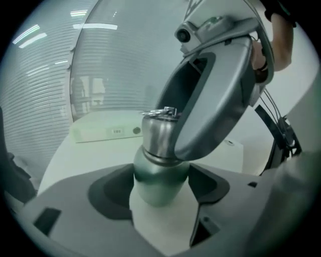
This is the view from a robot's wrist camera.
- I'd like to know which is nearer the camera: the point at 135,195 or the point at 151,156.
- the point at 151,156
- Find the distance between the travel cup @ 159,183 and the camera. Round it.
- 0.06 m
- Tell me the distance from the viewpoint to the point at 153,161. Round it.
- 0.06 m
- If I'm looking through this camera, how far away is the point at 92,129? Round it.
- 0.19 m
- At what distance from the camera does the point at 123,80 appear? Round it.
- 0.39 m
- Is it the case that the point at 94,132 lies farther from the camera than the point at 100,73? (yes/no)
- no
